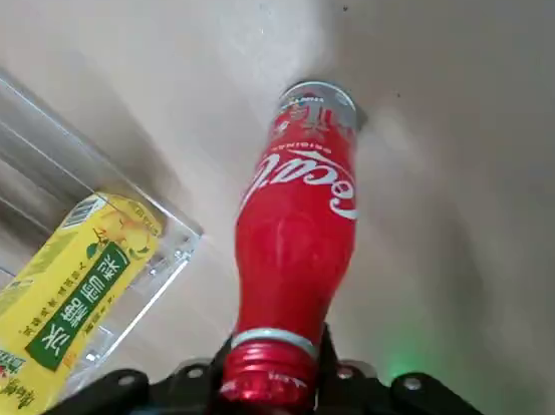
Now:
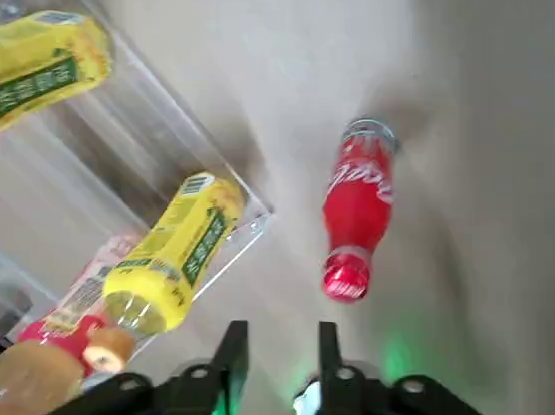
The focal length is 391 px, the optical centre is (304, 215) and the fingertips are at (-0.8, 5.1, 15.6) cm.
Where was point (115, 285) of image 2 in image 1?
out of view
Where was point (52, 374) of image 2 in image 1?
out of view
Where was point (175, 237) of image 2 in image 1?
[25, 297]
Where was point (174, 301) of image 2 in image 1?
[10, 402]
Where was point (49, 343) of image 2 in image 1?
out of view
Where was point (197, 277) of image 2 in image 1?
[67, 350]
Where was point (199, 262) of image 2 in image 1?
[71, 327]
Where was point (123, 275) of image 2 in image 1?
out of view
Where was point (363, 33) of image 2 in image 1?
out of view
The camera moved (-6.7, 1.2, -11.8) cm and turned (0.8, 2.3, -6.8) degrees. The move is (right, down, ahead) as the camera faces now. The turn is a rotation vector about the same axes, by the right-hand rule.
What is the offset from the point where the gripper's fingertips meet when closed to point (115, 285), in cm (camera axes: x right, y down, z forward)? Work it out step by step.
Same point in image 1: out of view, so can't triangulate
Depth ≈ 30.0 cm
Right of the camera = (x − centre x) × depth / focal length = (115 − 304) × 30.0 / 391 = -14.5 cm
Down from the camera = (y − centre y) × depth / focal length = (285 − 215) × 30.0 / 391 = 5.4 cm
Offset = (right, down, depth) − fingertips = (-14.5, 5.4, 30.0) − (-0.8, 5.1, 15.6) = (-13.7, 0.3, 14.4) cm
Would closing now pinch that exact spot? no
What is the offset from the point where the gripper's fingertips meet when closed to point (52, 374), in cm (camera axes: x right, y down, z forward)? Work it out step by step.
Same point in image 1: out of view, so can't triangulate
Depth ≈ 28.5 cm
Right of the camera ≈ -18.6 cm
Down from the camera ≈ 11.8 cm
Offset = (right, down, depth) − fingertips = (-18.6, 11.8, 28.5) − (-0.8, 5.1, 15.6) = (-17.8, 6.7, 12.9) cm
Would closing now pinch that exact spot? no
